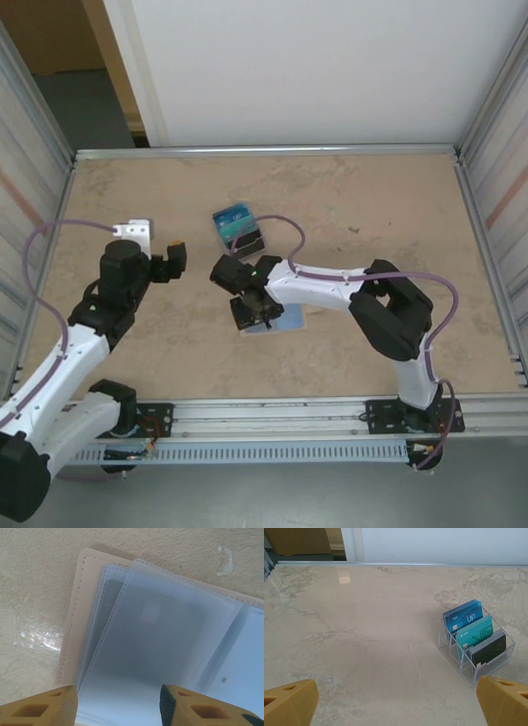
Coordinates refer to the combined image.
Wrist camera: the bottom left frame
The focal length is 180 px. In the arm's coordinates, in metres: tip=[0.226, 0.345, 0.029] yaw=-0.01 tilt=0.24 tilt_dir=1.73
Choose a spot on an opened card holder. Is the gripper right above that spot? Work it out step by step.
Opened card holder: at (72, 612)
Where the gripper would land: (121, 680)
Error right in the image ≈ -0.028 m
Error up in the image ≈ 0.041 m
Image right, in the arm's axes = (cos(yaw), sin(yaw)) = (cos(-0.01), sin(-0.01)) = (1.000, -0.010)
Image up, in the arm's axes = (-sin(yaw), cos(yaw)) = (0.010, 1.000)
Move = error right · image right + error up · image up = -0.028 · (1.000, -0.010) + 0.041 · (0.010, 1.000) = (-0.028, 0.041) m
New position = tip + move = (0.226, 0.345) + (-0.028, 0.041) = (0.198, 0.386) m
Distance to move = √((-0.028)² + 0.041²) = 0.050 m
Lined up (within 0.02 m)? 0.050 ≥ 0.02, so no
